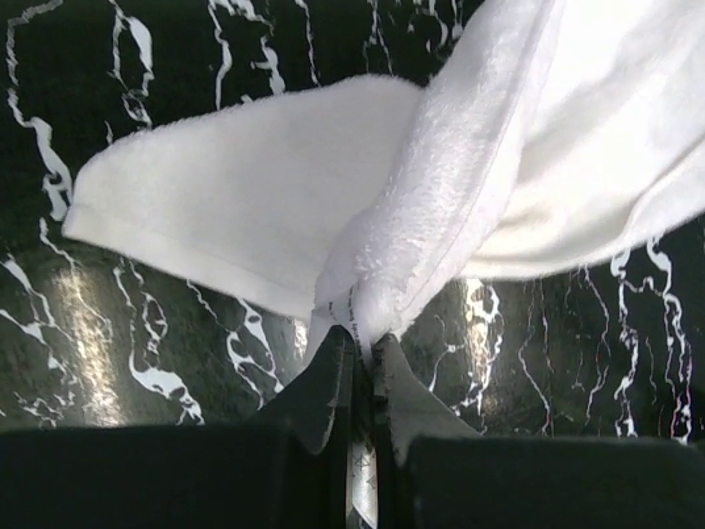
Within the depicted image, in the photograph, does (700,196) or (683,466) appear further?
(700,196)

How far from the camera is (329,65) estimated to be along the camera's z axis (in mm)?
314

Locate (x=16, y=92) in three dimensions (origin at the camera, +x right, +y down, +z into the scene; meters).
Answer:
(-0.171, -0.087, 0.267)

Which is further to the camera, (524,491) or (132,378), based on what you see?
(132,378)

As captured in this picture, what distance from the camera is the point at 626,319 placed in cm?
40.5

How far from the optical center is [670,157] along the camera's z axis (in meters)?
0.361

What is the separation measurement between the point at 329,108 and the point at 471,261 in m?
0.133

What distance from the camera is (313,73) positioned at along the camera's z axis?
311 mm

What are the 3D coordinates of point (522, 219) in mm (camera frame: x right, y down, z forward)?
(111, -29, 329)

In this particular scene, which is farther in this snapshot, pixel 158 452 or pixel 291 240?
pixel 291 240

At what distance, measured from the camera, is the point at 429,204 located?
17.6cm

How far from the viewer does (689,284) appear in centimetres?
42.3

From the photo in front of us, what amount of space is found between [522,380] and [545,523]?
14.59 inches

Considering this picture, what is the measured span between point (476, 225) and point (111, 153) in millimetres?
201

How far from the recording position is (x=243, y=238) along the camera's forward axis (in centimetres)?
30.2

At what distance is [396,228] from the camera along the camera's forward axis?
0.167 metres

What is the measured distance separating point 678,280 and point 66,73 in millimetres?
462
